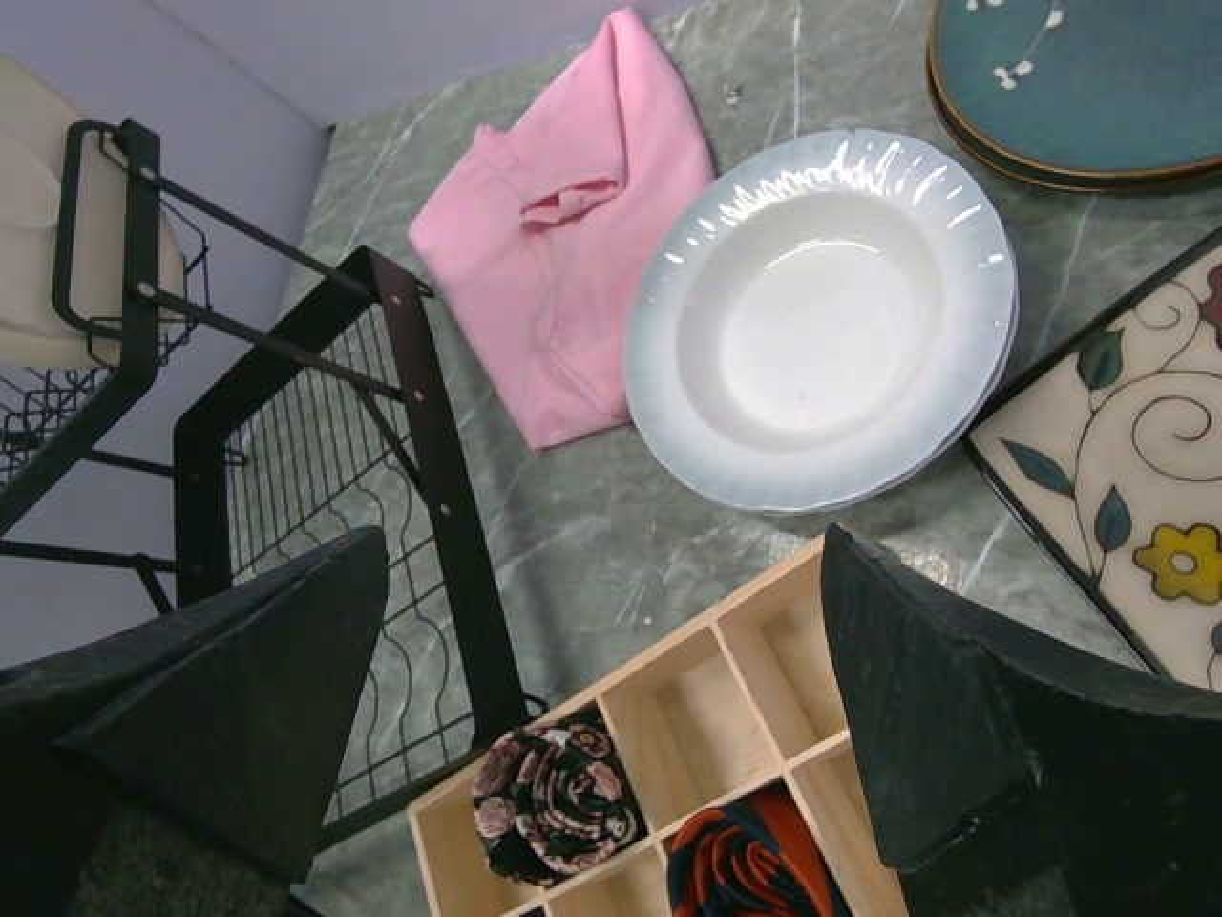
- For this image, determine the depth of the teal plate at x=1089, y=94.
- 371 mm.
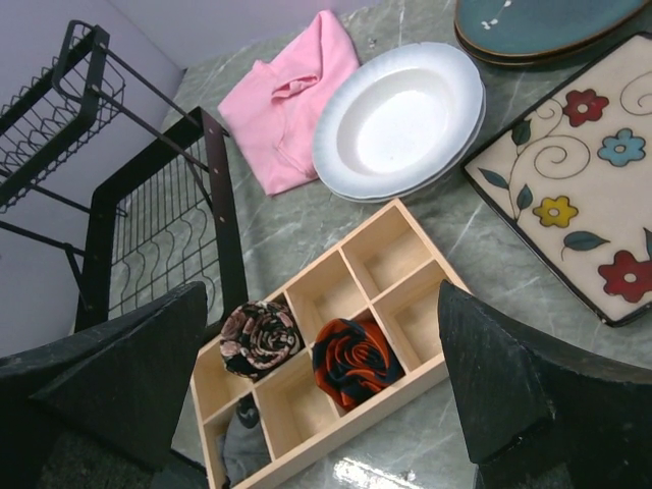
- For this image, determine the depth of the wooden compartment tray.
- 434 mm.
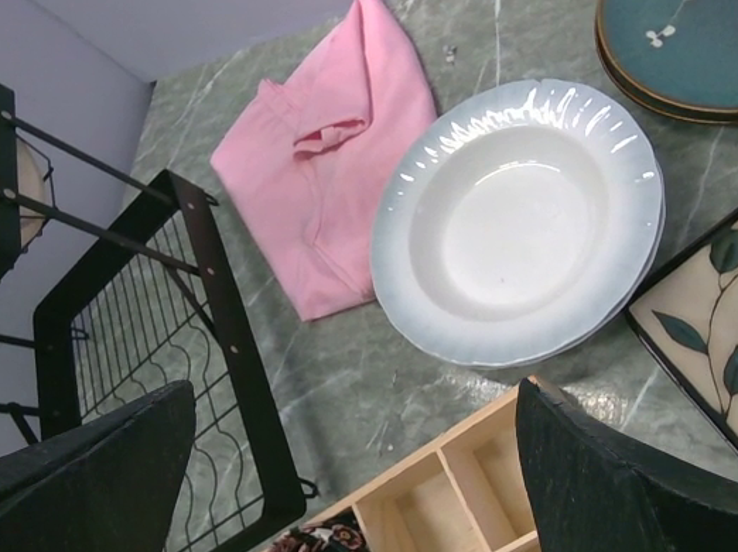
- For this image, determine the depth of the wooden compartment tray.
- 397 mm.
